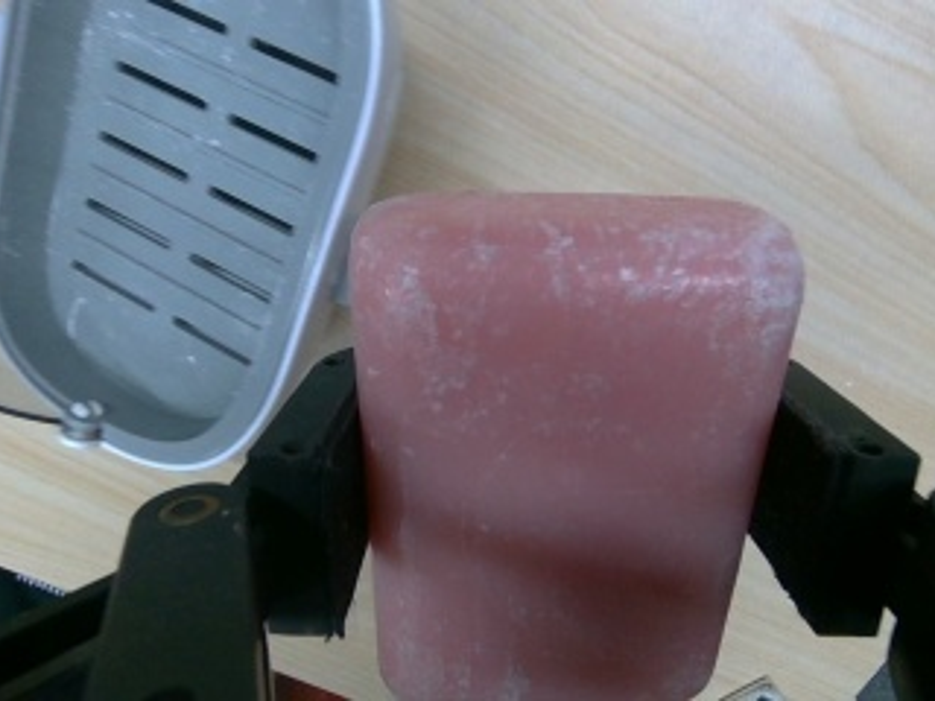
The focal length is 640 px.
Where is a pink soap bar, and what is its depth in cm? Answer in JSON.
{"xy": [577, 319], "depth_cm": 6.9}
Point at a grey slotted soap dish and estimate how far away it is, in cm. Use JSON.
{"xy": [194, 121], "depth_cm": 14.0}
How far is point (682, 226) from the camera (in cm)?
6.9
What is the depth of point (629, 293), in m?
0.068
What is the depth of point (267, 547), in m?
0.074
